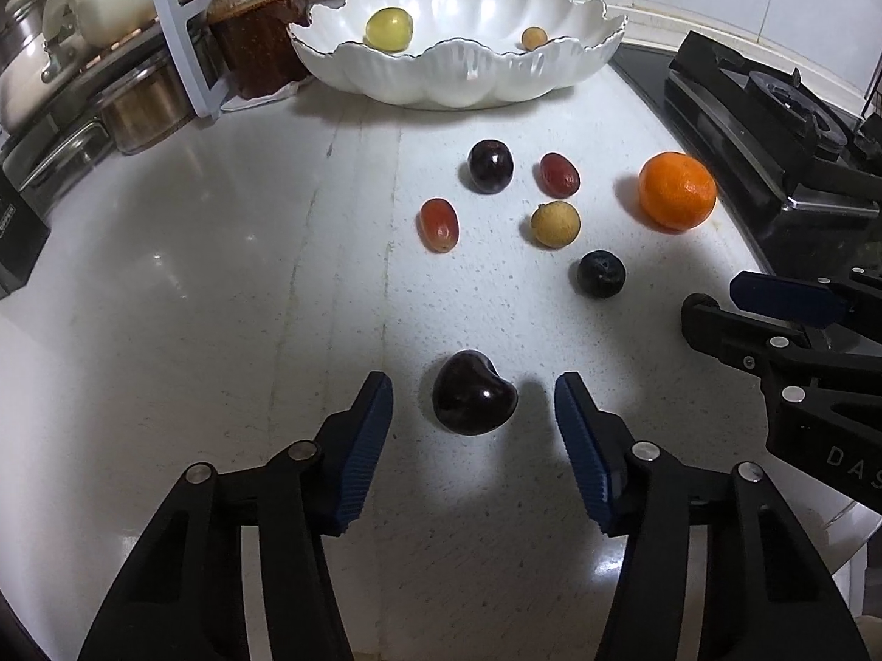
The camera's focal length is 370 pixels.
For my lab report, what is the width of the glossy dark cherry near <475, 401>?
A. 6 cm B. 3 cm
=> B. 3 cm
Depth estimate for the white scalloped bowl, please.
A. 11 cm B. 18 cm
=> B. 18 cm
